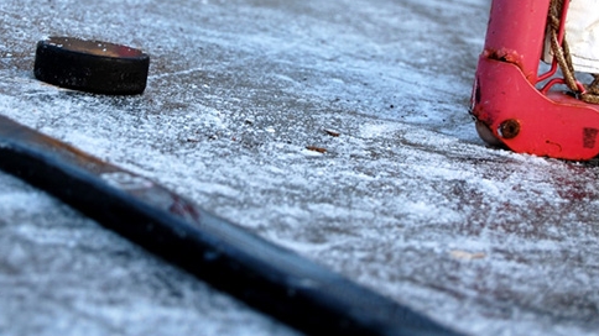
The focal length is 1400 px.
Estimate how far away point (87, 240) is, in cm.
73.7
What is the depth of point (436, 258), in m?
0.78
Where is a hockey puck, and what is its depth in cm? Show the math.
Location: (92, 66)
Endpoints: (36, 58), (147, 73)
Size in pixels = sqrt((147 - 36)^2 + (73 - 58)^2) = 112 px
True size ≈ 7.6 cm
Distance = focal length * true size / size in pixels = 1400 * 7.6 / 112 = 95.0 cm
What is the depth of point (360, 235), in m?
0.79
